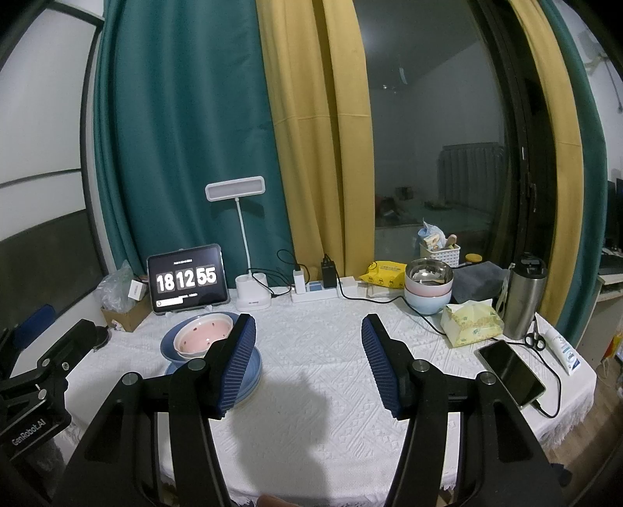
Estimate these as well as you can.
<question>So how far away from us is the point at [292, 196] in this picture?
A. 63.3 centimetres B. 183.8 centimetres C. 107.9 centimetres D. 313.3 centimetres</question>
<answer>A</answer>
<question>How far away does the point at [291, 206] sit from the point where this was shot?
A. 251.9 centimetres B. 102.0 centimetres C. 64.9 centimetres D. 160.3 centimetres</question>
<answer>C</answer>
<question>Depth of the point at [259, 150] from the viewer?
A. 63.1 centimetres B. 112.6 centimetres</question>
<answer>A</answer>
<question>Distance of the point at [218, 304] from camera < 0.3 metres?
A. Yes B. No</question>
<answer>B</answer>
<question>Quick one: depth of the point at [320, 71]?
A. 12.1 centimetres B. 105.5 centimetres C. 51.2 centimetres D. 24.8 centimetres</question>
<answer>C</answer>
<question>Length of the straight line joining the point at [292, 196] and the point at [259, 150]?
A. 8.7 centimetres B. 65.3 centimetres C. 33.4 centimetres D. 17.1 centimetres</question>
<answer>D</answer>
